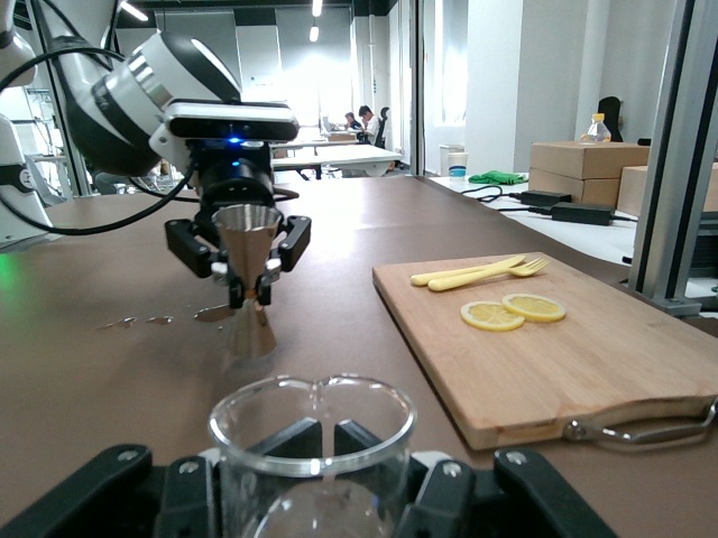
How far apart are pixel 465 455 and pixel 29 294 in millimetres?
593

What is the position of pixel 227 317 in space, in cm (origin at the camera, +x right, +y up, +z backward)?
(-14.8, -5.1, -47.7)

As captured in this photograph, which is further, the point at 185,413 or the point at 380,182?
the point at 380,182

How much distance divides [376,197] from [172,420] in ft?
3.093

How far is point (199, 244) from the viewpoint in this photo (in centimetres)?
34.6

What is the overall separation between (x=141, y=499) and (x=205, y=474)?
0.015 metres

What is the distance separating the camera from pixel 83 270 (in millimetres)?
662

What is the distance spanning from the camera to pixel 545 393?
28.9 cm

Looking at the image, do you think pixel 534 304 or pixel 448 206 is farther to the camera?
pixel 448 206

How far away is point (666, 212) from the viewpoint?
1.384 feet

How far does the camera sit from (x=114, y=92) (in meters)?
0.393

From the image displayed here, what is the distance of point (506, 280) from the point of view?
0.494 meters

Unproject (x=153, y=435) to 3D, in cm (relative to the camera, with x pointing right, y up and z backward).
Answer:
(-14.3, -11.2, -29.4)

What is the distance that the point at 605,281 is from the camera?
1.648 feet

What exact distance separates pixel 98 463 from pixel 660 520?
0.255 m

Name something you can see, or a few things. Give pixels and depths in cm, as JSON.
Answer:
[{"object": "jigger", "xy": [248, 269], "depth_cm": 31.8}, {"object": "tumbler", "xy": [312, 432], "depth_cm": 13.5}]

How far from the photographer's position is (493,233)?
764 millimetres

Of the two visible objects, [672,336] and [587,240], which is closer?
[672,336]
